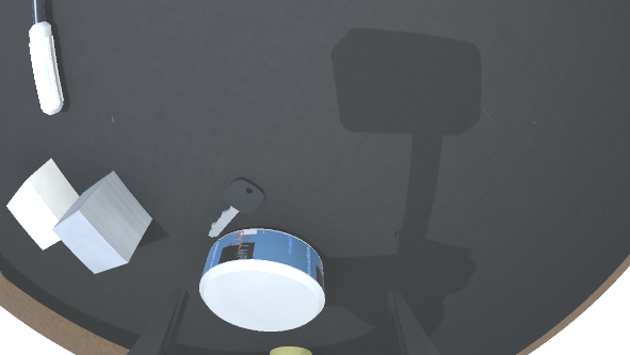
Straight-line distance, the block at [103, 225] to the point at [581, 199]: 15.0 inches.
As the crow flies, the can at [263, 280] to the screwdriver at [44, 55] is 7.4 inches.
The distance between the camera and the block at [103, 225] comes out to 5.1 inches.
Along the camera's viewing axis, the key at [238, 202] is 6.5 inches out.
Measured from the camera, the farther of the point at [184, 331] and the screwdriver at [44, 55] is the point at [184, 331].
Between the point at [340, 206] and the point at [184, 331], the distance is 9.6 inches.
